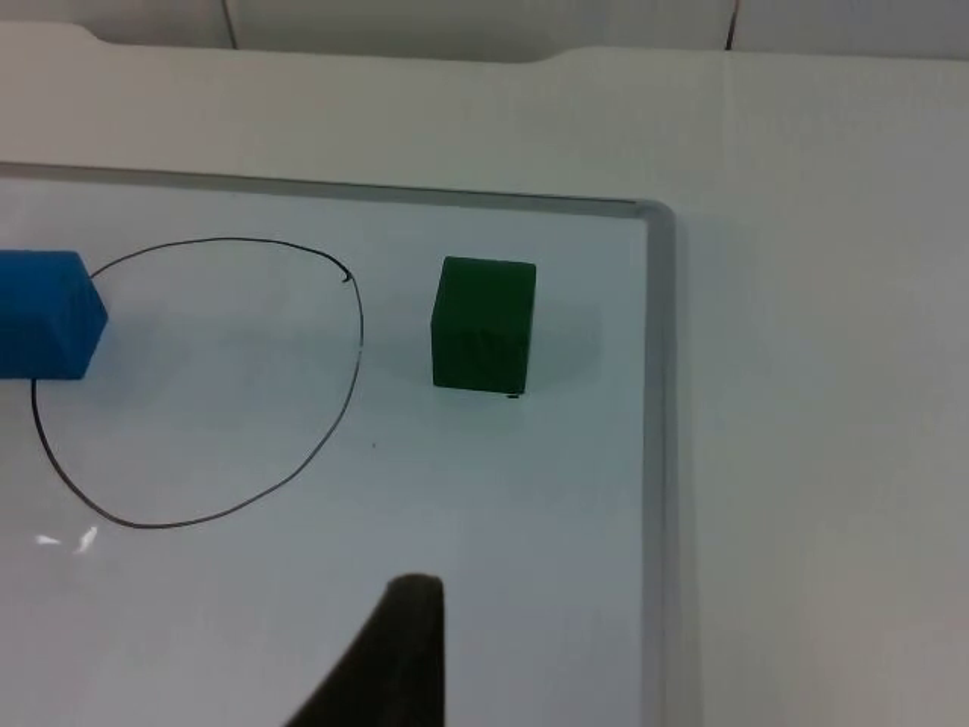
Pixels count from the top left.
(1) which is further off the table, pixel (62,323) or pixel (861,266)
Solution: pixel (62,323)
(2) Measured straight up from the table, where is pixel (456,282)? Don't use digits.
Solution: six centimetres
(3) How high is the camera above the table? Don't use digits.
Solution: thirty-seven centimetres
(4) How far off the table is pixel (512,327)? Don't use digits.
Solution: five centimetres
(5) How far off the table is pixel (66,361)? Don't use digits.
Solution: two centimetres
